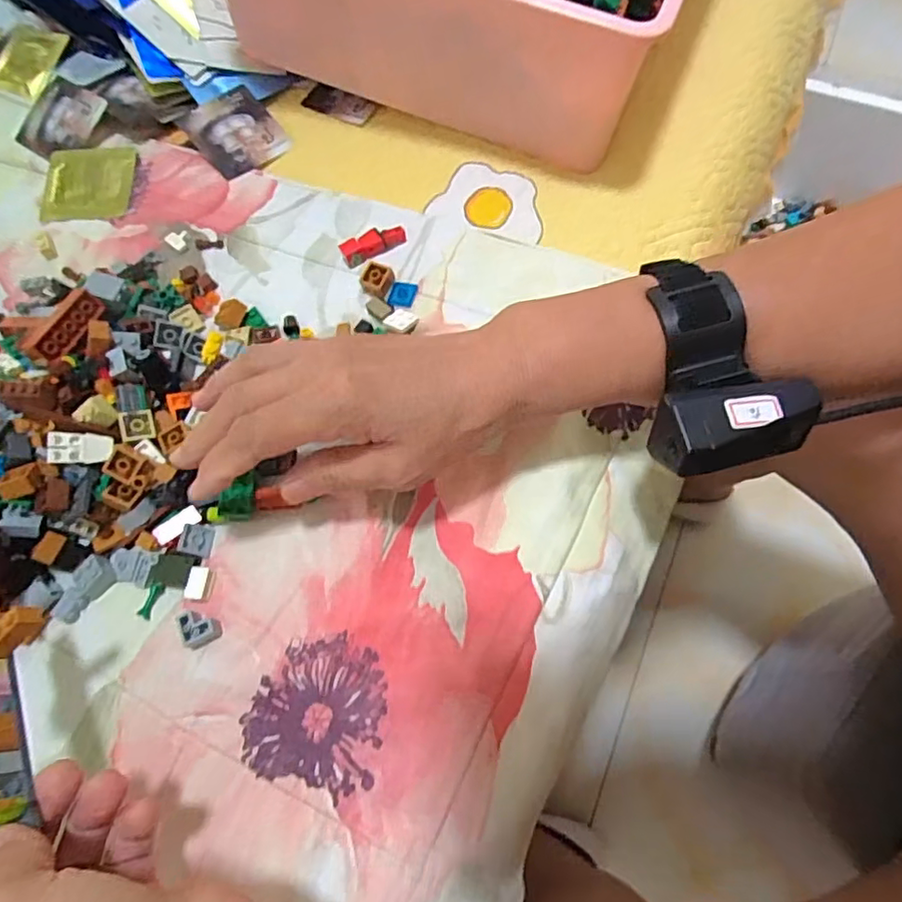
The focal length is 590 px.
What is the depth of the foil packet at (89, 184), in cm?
42.5
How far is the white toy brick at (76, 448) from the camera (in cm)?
31.2
